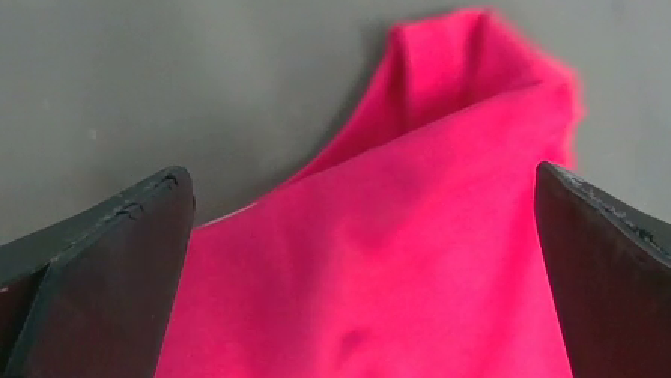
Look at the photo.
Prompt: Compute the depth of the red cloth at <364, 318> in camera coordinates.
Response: 7.0 inches

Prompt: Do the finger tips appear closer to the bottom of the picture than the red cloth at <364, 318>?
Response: no

